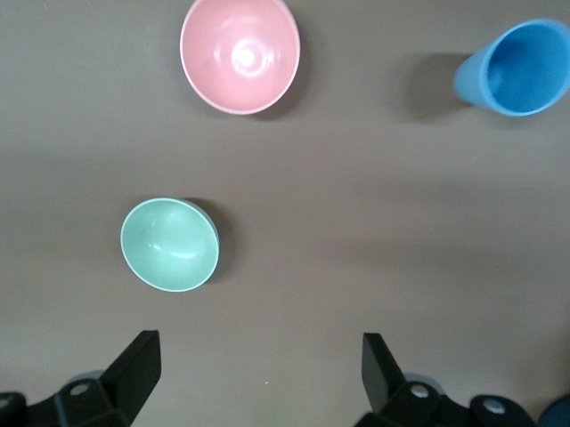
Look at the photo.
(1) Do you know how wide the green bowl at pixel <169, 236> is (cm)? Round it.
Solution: 13 centimetres
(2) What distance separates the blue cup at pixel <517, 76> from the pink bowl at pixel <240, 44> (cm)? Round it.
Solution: 32 centimetres
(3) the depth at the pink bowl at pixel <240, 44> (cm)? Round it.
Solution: 42 centimetres
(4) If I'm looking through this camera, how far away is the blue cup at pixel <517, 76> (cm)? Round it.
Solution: 39 centimetres
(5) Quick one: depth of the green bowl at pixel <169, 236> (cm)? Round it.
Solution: 51 centimetres
